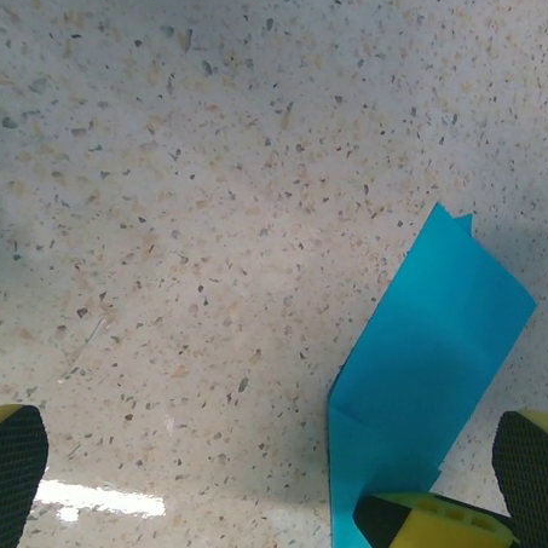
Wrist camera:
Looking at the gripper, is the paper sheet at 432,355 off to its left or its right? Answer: Right.
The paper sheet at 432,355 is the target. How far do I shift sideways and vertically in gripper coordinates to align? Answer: 79 mm to the right and 74 mm down.
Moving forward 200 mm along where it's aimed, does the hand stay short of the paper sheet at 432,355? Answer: No.
